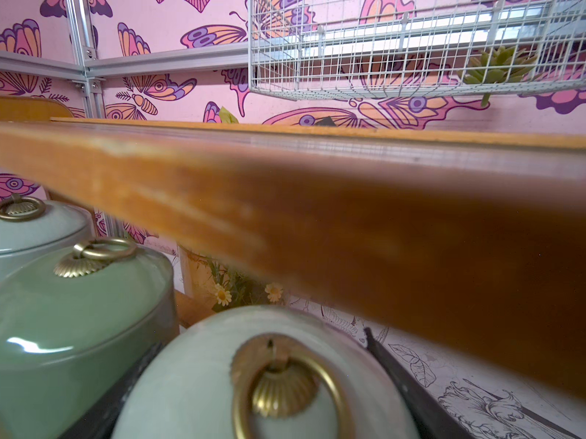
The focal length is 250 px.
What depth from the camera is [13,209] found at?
134 millimetres

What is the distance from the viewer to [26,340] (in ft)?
0.24

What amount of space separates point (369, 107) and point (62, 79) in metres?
0.64

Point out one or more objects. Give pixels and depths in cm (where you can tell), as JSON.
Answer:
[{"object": "shelf", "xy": [337, 212]}, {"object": "pale canister", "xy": [184, 379], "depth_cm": 6.1}]

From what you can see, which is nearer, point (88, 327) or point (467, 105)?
point (88, 327)

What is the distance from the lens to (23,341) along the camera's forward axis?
0.244 ft

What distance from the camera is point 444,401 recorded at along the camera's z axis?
0.33 meters

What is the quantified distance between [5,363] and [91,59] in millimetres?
695

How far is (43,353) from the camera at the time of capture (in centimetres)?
7.4

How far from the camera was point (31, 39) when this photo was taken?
431 millimetres

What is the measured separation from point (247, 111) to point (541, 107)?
40.7 cm

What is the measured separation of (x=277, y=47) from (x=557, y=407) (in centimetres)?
56.9

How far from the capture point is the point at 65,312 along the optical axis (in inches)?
3.20

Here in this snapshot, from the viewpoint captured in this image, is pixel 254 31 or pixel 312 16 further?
pixel 254 31

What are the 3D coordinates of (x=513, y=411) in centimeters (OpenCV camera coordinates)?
(25.7, 21.2, 32.9)

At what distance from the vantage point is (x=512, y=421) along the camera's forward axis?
0.32m

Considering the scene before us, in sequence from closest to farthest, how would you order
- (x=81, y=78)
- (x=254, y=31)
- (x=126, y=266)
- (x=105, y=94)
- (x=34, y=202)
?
(x=126, y=266) → (x=34, y=202) → (x=254, y=31) → (x=81, y=78) → (x=105, y=94)

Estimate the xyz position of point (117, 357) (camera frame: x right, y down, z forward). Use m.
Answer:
(-0.065, 0.048, 0.084)
